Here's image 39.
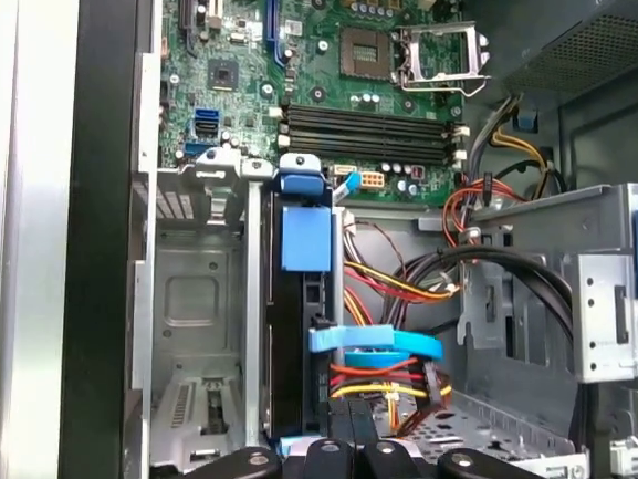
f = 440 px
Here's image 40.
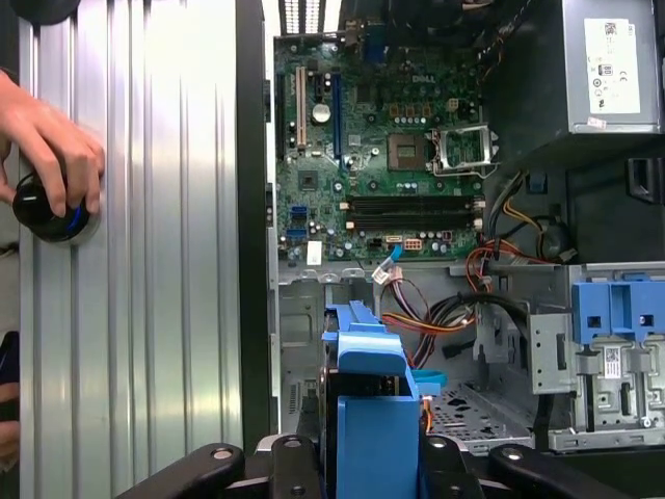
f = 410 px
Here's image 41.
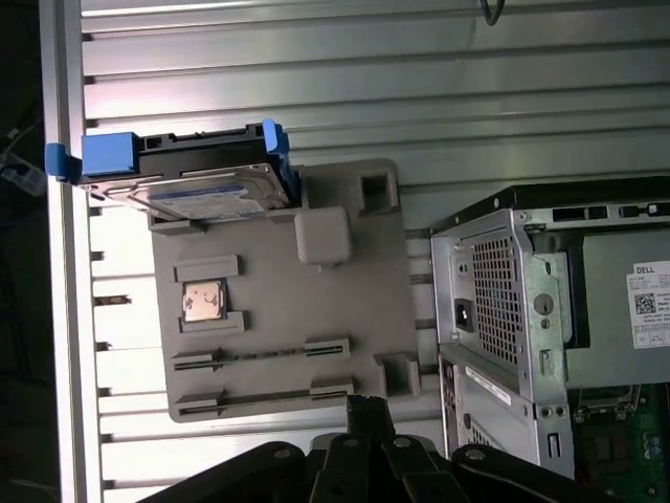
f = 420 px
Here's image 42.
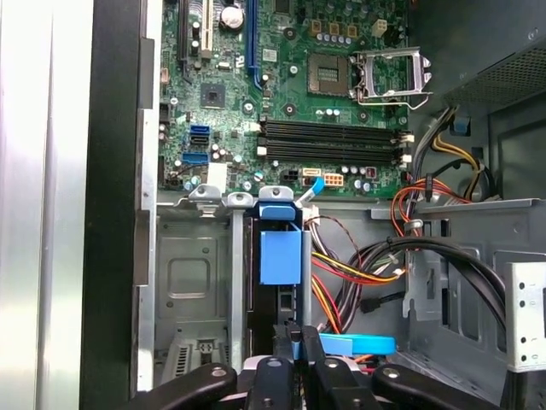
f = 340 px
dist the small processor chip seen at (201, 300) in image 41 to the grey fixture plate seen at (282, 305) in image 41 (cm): 6.7
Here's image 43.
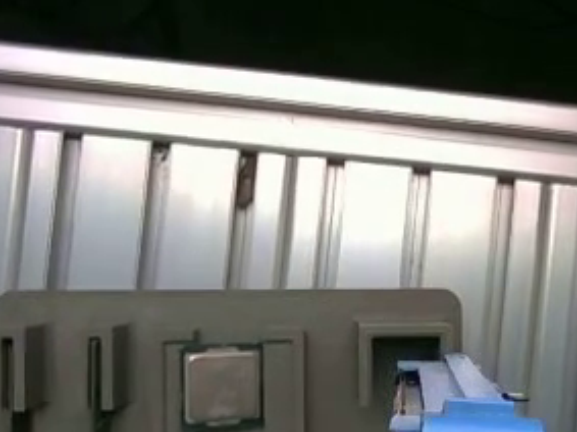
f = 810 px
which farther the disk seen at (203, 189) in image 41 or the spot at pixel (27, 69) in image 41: spot at pixel (27, 69) in image 41
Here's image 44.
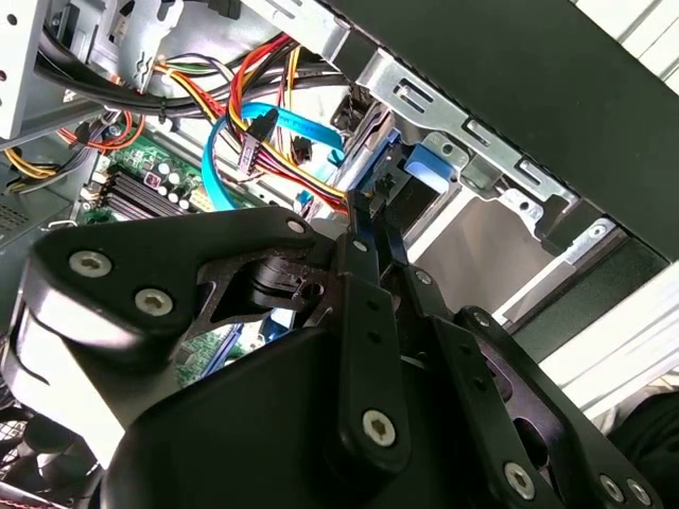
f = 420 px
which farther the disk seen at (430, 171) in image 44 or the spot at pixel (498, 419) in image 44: disk seen at (430, 171) in image 44
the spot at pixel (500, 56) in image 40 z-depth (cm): 42.5
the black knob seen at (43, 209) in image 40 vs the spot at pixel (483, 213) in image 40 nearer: black knob seen at (43, 209) in image 40
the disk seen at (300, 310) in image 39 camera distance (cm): 18.0
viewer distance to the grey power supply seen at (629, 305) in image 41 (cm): 20.6
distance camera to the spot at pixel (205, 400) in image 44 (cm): 6.5
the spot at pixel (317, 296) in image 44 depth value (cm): 11.6
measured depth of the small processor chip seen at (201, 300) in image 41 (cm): 34.6
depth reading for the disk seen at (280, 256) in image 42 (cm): 16.5
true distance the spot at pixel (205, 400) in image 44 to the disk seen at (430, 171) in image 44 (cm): 10.6
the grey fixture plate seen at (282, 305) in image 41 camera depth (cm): 35.5
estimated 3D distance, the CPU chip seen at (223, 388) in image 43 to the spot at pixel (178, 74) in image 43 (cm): 14.4
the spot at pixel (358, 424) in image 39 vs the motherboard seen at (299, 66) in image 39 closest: spot at pixel (358, 424) in image 39
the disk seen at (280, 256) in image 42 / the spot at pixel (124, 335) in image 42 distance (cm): 7.5
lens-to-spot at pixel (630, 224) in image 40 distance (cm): 38.2
